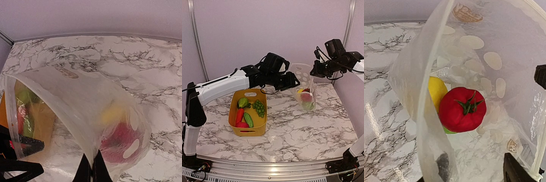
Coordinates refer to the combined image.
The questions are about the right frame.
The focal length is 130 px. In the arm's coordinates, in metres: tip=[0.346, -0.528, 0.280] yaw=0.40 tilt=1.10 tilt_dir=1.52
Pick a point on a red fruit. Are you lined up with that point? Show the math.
Red fruit: at (462, 109)
Where the gripper would land if it went straight down: (407, 152)
Gap right in the picture ~ 0.042 m
Gap up in the picture ~ 0.076 m
Picture right, in the arm's axes = (cos(yaw), sin(yaw)) = (cos(0.40), sin(0.40)) = (0.921, 0.389)
Picture up, in the arm's axes = (-sin(yaw), cos(yaw)) = (-0.389, 0.921)
Move = gap right * picture right + gap up * picture up = 0.042 * (0.921, 0.389) + 0.076 * (-0.389, 0.921) = (0.009, 0.086) m
Goal = tip + move = (0.346, -0.528) + (0.009, 0.086) = (0.355, -0.442) m
Length of the move = sqrt(0.009**2 + 0.086**2) = 0.086 m
Lined up (within 0.02 m)? 0.086 >= 0.02, so no
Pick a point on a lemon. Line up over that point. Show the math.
Lemon: at (435, 91)
Where the gripper would land if it went straight down: (407, 152)
Gap right in the picture ~ 0.002 m
Gap up in the picture ~ 0.109 m
Picture right, in the arm's axes = (cos(yaw), sin(yaw)) = (cos(0.40), sin(0.40)) = (0.921, 0.389)
Picture up, in the arm's axes = (-sin(yaw), cos(yaw)) = (-0.389, 0.921)
Move = gap right * picture right + gap up * picture up = 0.002 * (0.921, 0.389) + 0.109 * (-0.389, 0.921) = (-0.041, 0.101) m
Goal = tip + move = (0.346, -0.528) + (-0.041, 0.101) = (0.305, -0.427) m
Length of the move = sqrt((-0.041)**2 + 0.101**2) = 0.109 m
Already lined up (within 0.02 m)? 0.109 >= 0.02, so no
